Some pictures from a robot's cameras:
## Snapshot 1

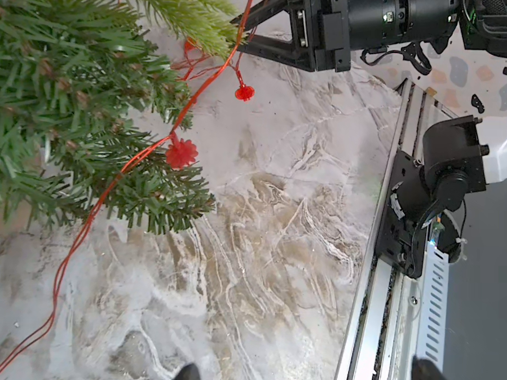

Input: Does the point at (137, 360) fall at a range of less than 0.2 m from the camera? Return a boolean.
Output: False
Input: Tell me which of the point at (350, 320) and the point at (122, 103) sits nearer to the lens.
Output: The point at (122, 103).
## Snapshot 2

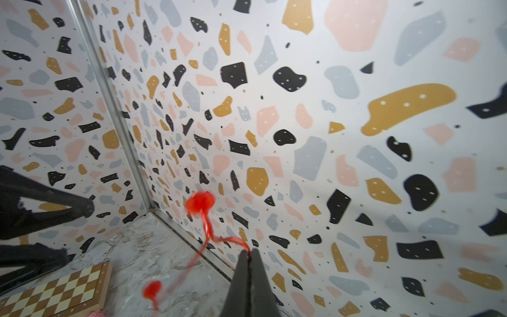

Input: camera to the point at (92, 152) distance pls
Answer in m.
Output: About 0.611 m.
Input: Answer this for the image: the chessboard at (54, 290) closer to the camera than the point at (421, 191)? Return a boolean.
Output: False
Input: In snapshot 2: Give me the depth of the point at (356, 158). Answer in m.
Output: About 0.227 m.
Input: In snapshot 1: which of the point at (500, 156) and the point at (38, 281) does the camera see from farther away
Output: The point at (500, 156).
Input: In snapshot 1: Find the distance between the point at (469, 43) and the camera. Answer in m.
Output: About 0.298 m.
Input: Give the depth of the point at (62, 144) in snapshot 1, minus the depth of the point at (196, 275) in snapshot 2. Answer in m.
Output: -0.339 m.
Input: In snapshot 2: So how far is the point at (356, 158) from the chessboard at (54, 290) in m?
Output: About 0.777 m.
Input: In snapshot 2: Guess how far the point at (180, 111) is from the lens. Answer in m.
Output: About 0.422 m.
